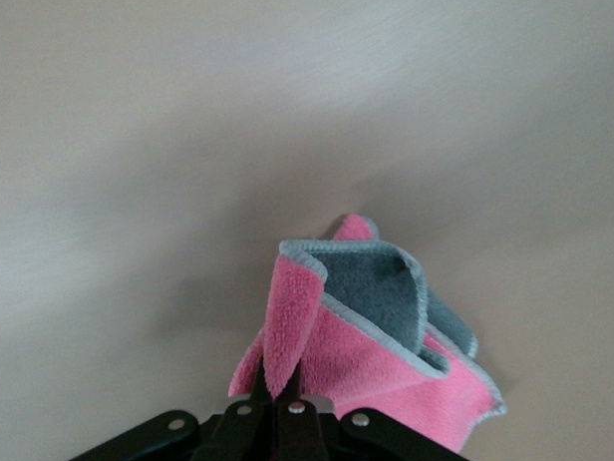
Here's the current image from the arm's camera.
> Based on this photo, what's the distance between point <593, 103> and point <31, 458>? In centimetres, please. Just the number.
37.3
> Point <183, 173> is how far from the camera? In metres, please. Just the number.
0.188
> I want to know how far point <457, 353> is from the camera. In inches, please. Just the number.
7.7
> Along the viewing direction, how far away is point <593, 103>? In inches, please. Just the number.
6.9
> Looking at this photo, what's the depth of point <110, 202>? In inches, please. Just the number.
7.6
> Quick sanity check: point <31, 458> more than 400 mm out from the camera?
no
